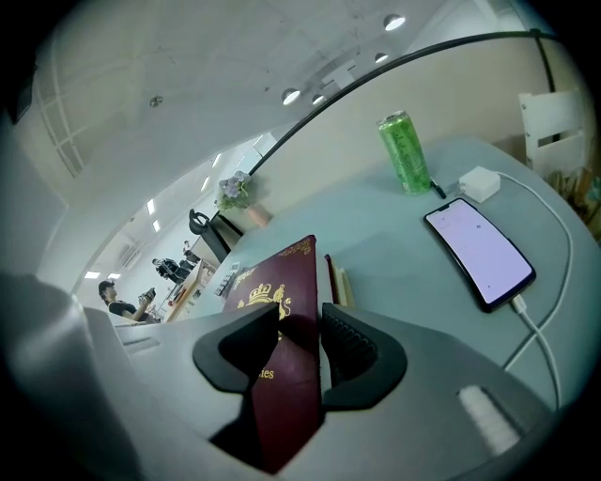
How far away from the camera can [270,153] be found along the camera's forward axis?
0.519 m

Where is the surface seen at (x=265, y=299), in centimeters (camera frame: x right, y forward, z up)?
(-3.5, 12.5, -6.3)

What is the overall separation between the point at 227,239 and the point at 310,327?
1.106 meters

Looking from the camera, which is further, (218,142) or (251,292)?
(218,142)

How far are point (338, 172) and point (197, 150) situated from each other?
3.110 metres

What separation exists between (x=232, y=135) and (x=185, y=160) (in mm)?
1371

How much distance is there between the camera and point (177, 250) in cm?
403.1

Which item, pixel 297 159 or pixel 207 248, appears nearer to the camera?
pixel 297 159

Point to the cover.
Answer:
(282,377)

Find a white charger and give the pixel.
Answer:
[480,182]

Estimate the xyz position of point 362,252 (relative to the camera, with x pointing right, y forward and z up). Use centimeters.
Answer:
(10.3, 22.5, -3.2)

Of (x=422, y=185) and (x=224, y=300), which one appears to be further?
(x=224, y=300)

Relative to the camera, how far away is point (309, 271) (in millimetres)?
119

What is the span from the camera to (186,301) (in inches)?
43.21

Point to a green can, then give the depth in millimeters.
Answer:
(406,151), 178 millimeters

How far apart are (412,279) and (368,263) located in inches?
2.75

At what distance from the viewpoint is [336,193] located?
1.493 ft

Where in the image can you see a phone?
[480,253]

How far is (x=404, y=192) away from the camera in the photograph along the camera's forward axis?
252 mm

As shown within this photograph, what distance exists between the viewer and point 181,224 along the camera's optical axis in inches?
171.04

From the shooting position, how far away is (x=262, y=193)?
67.4cm
